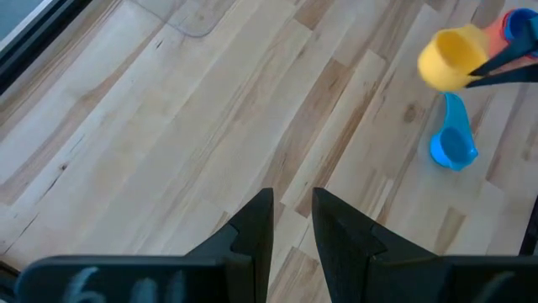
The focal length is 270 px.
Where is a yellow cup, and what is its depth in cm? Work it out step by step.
Position in the image: (455, 53)
Edge pixels: (418, 66), (487, 52)
Size in pixels = √((487 - 418)² + (66 - 52)²) = 70 px
Real size ≈ 8.4 cm
Distance = focal length × real size / size in pixels = 270 × 8.4 / 70 = 32.4 cm
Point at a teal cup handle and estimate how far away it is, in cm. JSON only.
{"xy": [452, 148], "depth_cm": 40.4}
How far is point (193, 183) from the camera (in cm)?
35.1
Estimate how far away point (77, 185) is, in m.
0.33
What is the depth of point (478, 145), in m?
0.44
